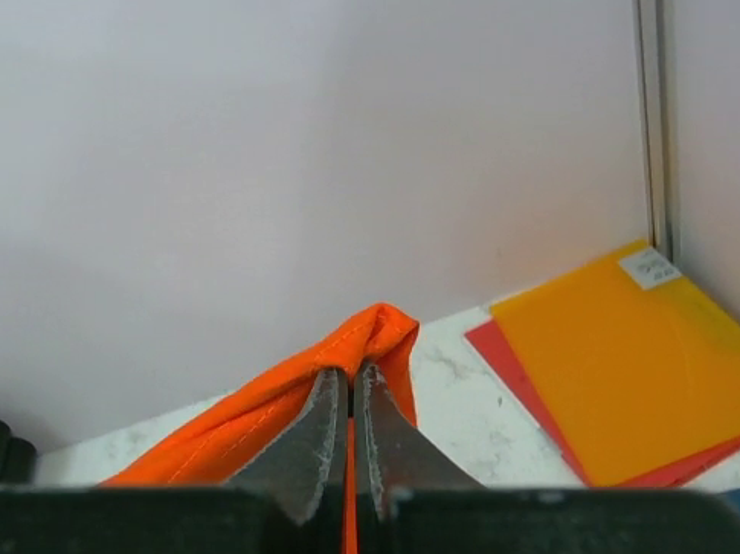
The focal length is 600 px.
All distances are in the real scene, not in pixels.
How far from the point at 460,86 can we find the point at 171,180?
13.76 inches

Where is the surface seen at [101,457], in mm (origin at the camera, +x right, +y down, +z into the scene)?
(-425, 284, 922)

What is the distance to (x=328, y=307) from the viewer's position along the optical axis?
2.779 feet

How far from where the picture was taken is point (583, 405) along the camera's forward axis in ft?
2.22

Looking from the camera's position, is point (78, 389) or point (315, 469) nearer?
point (315, 469)

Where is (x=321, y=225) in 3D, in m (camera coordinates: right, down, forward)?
(-0.062, -0.066, 0.761)

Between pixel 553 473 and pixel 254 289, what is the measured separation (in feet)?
1.45

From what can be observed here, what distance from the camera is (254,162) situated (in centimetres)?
69.9

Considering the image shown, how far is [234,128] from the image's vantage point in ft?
2.20

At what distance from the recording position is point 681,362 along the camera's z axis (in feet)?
2.21

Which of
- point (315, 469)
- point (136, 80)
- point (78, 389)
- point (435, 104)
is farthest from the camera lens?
point (78, 389)

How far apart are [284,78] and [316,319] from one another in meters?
0.35

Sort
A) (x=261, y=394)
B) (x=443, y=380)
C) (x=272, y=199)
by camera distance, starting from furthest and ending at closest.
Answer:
(x=443, y=380), (x=272, y=199), (x=261, y=394)

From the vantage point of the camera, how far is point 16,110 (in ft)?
2.07

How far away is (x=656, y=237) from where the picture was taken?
81.5 centimetres

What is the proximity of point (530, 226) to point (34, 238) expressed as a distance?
632mm

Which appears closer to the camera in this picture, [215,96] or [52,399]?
[215,96]

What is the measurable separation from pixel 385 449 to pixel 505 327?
74.1cm

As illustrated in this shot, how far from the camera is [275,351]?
0.89 metres

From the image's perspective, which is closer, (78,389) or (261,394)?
(261,394)

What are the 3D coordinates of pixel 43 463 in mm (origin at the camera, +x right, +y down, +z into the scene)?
(-540, 308, 960)

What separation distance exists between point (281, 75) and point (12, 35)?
0.27 metres

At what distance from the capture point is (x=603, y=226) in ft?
2.66
